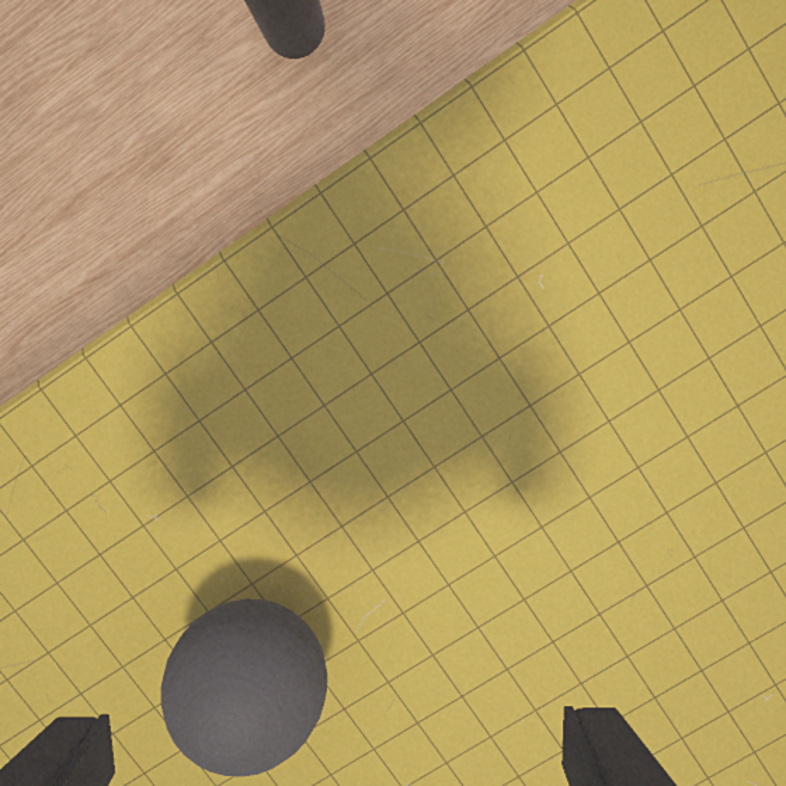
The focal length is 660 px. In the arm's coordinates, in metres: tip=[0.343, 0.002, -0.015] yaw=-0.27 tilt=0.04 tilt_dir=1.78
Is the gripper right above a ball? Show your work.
Ball: pixel (243, 688)
Going straight down, the gripper lands at: (365, 546)
Offset right in the picture: about -0.027 m
Offset up in the picture: about -0.019 m
Picture right, in the arm's axes = (cos(yaw), sin(yaw)) = (cos(-0.27), sin(-0.27)) = (0.964, -0.267)
Picture up, in the arm's axes = (-sin(yaw), cos(yaw)) = (0.267, 0.964)
Move = offset right * picture right + offset up * picture up = -0.027 * (0.964, -0.267) + (-0.019) * (0.267, 0.964) = (-0.031, -0.011) m
Goal = tip + move = (0.343, 0.002) + (-0.031, -0.011) = (0.312, -0.009) m
Length of the move = sqrt((-0.031)^2 + (-0.011)^2) = 0.033 m
Lined up (within 0.02 m)? 0.033 >= 0.02, so no
